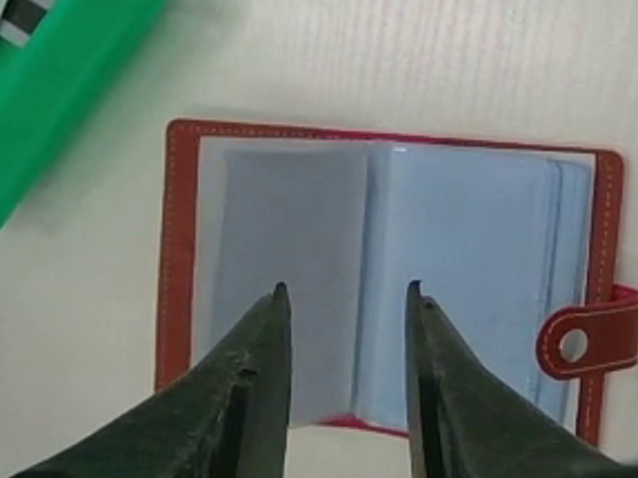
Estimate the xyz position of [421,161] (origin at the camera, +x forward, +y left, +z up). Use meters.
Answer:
(0.288, -0.034, 0.026)

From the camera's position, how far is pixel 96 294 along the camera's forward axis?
14.13 inches

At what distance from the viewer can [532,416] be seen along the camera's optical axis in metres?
0.09

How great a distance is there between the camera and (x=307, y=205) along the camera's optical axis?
0.29m

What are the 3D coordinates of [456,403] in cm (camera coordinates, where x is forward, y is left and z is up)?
(9.5, -1.5, -1.8)

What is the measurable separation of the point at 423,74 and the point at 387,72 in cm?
1.3

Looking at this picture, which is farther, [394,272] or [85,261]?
[85,261]

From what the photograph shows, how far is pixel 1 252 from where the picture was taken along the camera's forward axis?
1.242 feet

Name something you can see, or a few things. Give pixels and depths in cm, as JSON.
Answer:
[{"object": "red card holder", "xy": [476, 218], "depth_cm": 28.0}]

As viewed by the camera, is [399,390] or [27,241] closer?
[399,390]

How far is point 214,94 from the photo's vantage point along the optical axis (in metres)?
0.33

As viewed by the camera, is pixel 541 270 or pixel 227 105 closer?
pixel 541 270

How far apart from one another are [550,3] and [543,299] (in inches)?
3.71

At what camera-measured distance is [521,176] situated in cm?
27.4

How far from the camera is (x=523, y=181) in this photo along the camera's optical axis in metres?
0.27

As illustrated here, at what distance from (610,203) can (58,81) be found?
0.19 m

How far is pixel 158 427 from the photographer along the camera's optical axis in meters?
0.09

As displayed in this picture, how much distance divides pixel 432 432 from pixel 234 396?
2.3 cm
